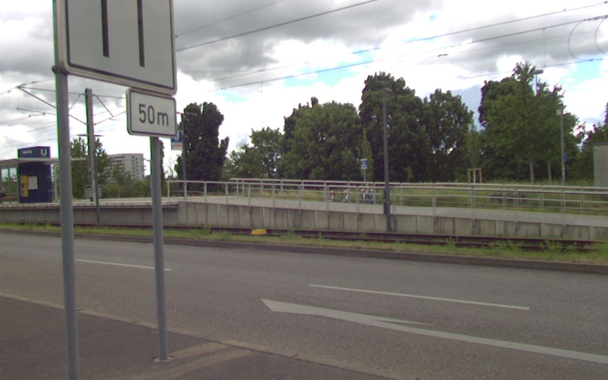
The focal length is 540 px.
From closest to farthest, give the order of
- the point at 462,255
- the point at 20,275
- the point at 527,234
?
1. the point at 20,275
2. the point at 462,255
3. the point at 527,234

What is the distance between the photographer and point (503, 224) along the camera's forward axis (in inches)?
651

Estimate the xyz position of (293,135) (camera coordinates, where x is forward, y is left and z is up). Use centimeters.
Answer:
(4524, 92, 441)

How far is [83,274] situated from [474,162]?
31193mm

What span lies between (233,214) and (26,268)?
38.9 ft

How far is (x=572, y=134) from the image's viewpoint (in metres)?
31.6

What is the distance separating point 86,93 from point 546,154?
26.7 meters

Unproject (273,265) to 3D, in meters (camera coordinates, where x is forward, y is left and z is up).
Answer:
(10.40, 0.61, -1.41)

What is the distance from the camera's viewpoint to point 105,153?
52.0 metres

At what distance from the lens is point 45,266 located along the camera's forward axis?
35.1 ft

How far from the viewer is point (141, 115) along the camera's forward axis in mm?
3921

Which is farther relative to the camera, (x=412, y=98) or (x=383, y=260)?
(x=412, y=98)

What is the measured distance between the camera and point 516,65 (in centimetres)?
3213

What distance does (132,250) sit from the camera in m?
13.2

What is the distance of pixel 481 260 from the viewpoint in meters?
10.1

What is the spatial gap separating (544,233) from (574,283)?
812 centimetres

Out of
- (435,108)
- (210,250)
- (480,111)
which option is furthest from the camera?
(435,108)

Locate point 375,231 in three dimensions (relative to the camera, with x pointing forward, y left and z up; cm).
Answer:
(1865, -240, -135)

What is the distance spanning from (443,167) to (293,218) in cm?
3107

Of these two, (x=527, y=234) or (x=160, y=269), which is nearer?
(x=160, y=269)

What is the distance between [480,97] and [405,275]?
132ft

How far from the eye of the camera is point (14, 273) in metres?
9.69

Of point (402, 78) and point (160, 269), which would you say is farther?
point (402, 78)
